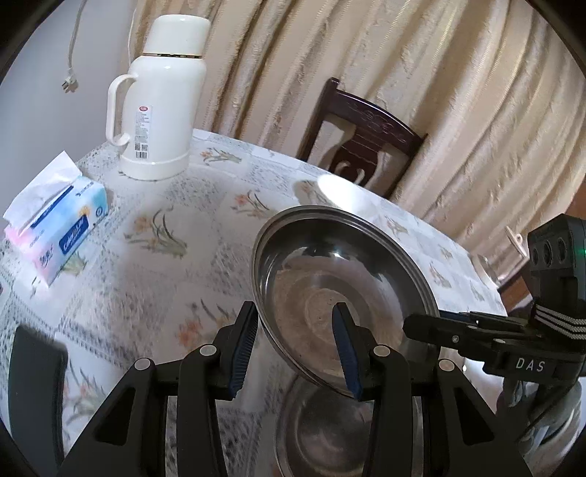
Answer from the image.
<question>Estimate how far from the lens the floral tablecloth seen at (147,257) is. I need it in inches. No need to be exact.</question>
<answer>8 in</answer>
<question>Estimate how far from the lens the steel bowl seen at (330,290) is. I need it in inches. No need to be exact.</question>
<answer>7 in</answer>
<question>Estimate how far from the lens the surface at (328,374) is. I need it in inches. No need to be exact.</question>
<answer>5 in</answer>
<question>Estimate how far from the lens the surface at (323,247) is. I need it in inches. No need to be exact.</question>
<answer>7 in</answer>
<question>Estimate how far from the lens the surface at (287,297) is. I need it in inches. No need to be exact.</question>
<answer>6 in</answer>
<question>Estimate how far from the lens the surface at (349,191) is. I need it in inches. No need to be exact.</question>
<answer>15 in</answer>
